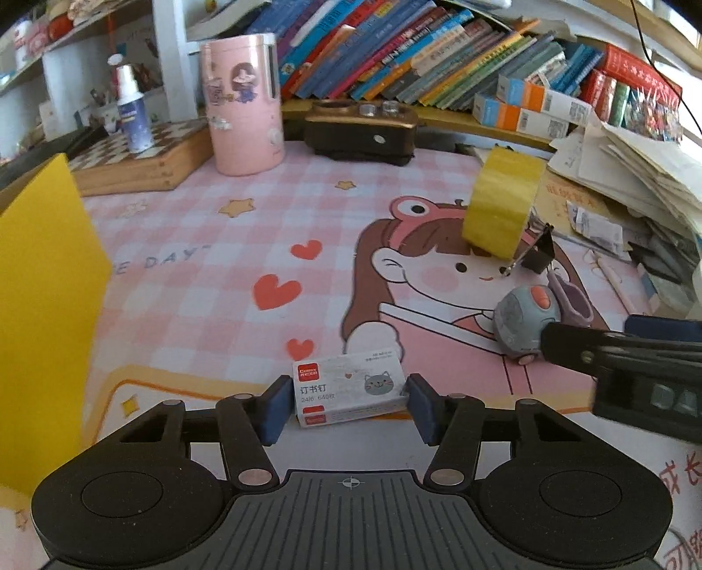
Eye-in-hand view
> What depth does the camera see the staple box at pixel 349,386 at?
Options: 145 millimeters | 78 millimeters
145 millimeters
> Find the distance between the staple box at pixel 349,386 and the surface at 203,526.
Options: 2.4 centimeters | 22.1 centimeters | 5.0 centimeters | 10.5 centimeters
10.5 centimeters
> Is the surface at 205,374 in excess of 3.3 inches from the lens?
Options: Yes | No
Yes
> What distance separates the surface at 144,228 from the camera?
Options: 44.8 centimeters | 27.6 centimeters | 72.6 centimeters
27.6 centimeters
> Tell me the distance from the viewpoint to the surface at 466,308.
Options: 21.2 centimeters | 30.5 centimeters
21.2 centimeters
